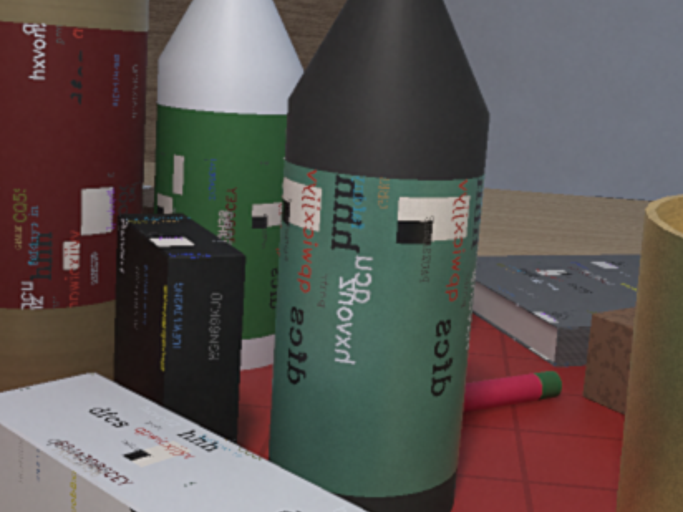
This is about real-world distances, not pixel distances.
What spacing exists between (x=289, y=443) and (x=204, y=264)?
0.213 ft

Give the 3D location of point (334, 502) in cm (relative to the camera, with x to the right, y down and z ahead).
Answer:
(-0.2, 6.4, 25.5)

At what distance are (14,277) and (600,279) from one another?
1.190 feet

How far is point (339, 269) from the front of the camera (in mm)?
301

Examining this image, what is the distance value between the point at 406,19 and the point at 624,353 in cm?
21.1

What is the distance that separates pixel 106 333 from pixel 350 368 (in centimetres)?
16.2

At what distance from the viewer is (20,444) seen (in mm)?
289

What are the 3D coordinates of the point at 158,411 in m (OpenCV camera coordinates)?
(-0.057, 0.048, 0.310)

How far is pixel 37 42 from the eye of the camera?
0.39 meters

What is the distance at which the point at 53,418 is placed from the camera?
0.30m

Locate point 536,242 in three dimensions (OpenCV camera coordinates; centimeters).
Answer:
(16.9, -1.1, 83.3)

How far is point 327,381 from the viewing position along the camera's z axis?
30.9 centimetres

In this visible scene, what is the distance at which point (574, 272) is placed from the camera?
62.5cm

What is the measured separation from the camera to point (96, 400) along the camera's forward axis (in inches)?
12.45

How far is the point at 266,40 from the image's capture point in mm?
445

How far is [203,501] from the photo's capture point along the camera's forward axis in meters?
0.25
